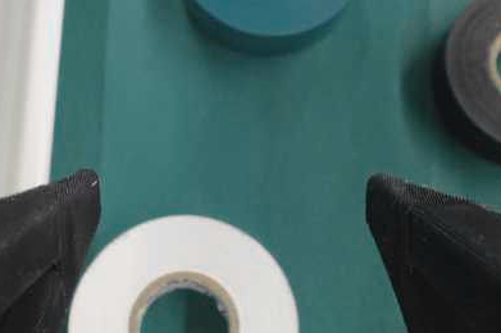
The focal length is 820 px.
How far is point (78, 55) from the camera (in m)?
0.32
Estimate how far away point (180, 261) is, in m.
0.28
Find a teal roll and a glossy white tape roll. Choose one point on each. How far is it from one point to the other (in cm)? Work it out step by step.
Teal roll: at (259, 18), depth ≈ 30.8 cm
Glossy white tape roll: at (171, 252), depth ≈ 27.5 cm
Offset in the image plane ≈ 9.0 cm
Depth offset = 30.8 − 27.5 = 3.3 cm
Distance = √(offset in the image plane² + depth offset²) = √(9.0² + 3.3²) = 9.6 cm
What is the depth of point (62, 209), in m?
0.14
